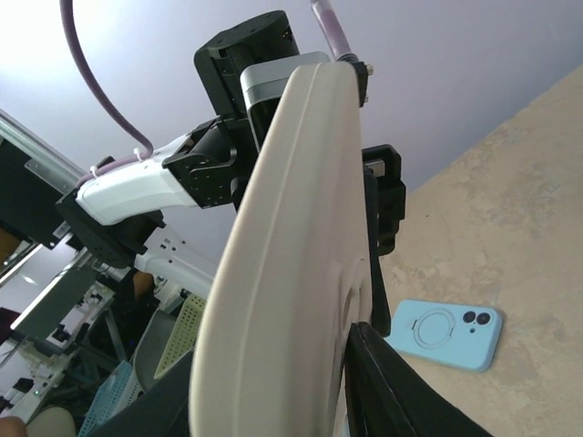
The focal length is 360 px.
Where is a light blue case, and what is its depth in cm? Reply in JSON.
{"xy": [432, 331], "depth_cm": 45.1}
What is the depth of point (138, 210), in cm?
40.4
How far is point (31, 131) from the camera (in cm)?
75.8
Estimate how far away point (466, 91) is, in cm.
66.3
